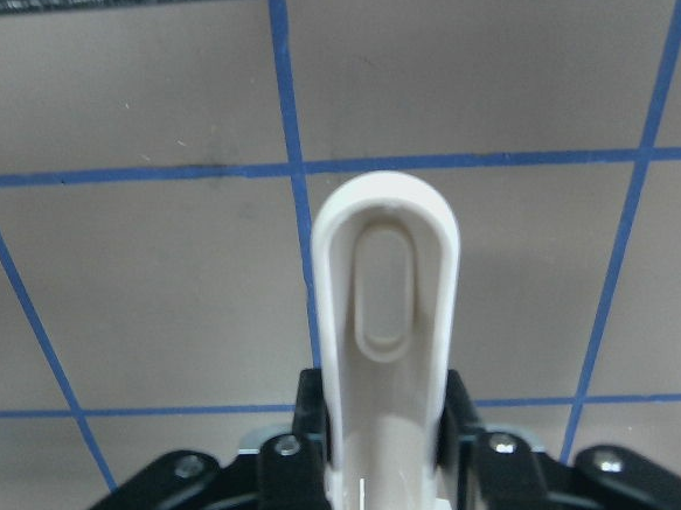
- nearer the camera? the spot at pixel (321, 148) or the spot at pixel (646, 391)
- The spot at pixel (321, 148)
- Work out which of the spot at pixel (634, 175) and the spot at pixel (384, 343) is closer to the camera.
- The spot at pixel (384, 343)
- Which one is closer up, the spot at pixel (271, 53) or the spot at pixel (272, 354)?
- The spot at pixel (271, 53)
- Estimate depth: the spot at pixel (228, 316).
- About 46.0 cm
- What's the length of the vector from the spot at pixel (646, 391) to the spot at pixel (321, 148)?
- About 37.5 cm
